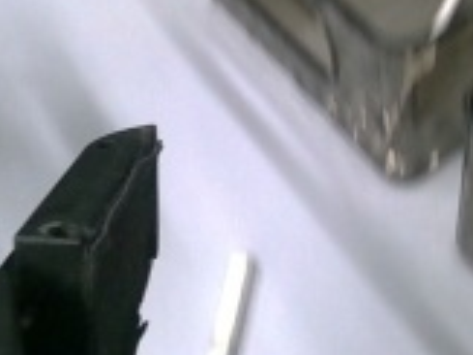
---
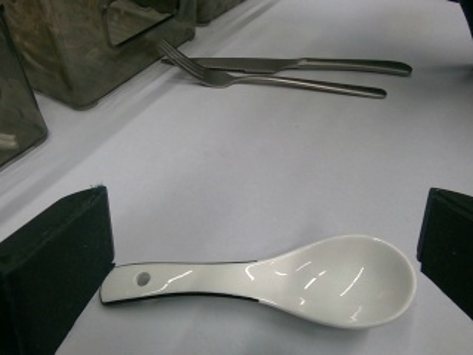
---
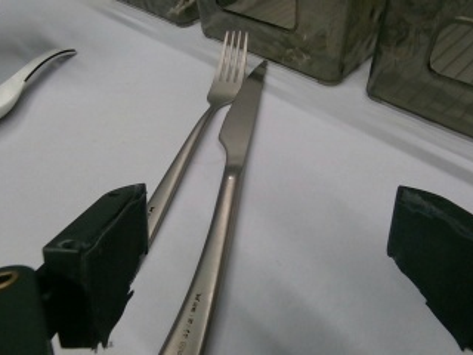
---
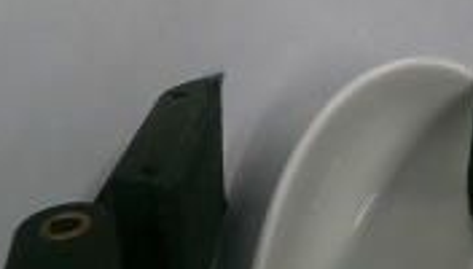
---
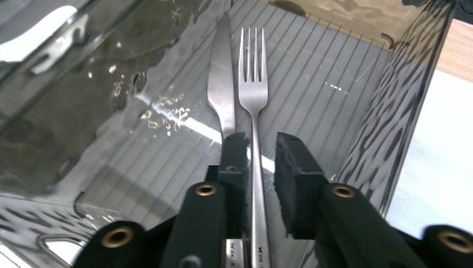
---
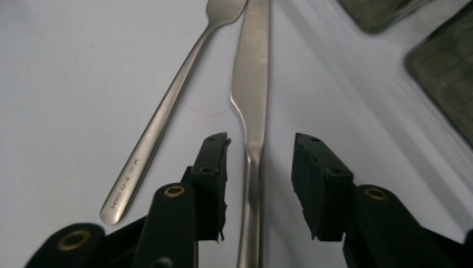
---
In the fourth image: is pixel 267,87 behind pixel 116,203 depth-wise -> yes
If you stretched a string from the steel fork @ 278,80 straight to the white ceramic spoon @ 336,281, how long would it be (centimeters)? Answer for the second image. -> Estimated: 17.5 cm.
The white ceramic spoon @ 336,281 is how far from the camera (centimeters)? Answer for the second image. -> Roughly 14.3 cm.
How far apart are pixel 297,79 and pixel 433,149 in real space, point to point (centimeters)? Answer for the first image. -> It's about 7.0 cm.
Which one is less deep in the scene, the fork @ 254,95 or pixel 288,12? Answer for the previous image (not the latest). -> That's the fork @ 254,95.
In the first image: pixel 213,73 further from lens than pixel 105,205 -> yes
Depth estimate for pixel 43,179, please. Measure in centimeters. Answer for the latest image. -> The camera is 13.8 cm from pixel 43,179.
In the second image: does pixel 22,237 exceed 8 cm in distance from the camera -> no
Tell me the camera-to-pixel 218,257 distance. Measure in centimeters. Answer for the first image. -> 23.7 cm from the camera.
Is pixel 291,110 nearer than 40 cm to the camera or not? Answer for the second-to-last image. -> yes
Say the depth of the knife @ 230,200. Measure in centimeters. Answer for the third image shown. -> 17.4 cm or so.
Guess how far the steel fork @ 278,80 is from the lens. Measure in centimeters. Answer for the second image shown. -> The camera is 26.3 cm from the steel fork @ 278,80.
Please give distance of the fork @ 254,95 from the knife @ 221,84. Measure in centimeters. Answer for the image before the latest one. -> They're about 2.8 cm apart.
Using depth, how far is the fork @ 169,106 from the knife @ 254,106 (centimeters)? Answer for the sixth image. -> Just about 4.9 cm.
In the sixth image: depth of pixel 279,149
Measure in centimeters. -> Around 13.3 cm.
